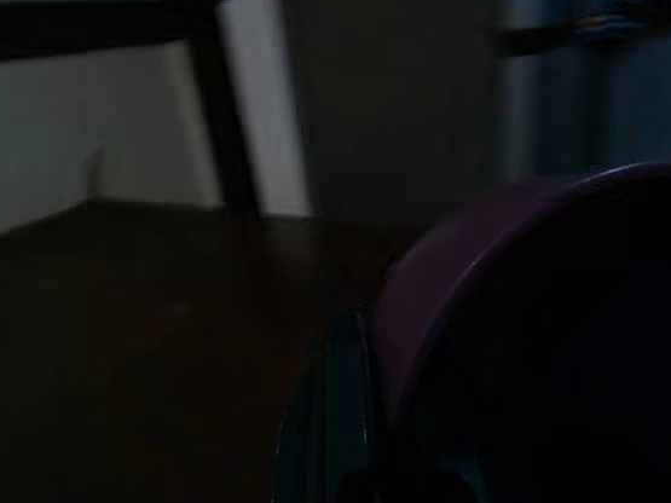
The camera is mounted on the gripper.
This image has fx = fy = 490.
(1) Could you estimate how far point (324, 393) is from the camera, in cm? Answer in a sentence.
Solution: The camera sees point (324, 393) at a depth of 7.3 cm.
(2) Could you estimate how far point (393, 365) is from the camera, in cm? Answer in a sentence.
Solution: The camera sees point (393, 365) at a depth of 7.7 cm.
(3) Could you estimate how far point (533, 36) is from the camera, in cm? Answer in a sentence.
Solution: The camera sees point (533, 36) at a depth of 90.4 cm.
(4) Could you estimate how far point (527, 48) is from the camera, in cm? Answer in a sentence.
Solution: The camera sees point (527, 48) at a depth of 88.9 cm.
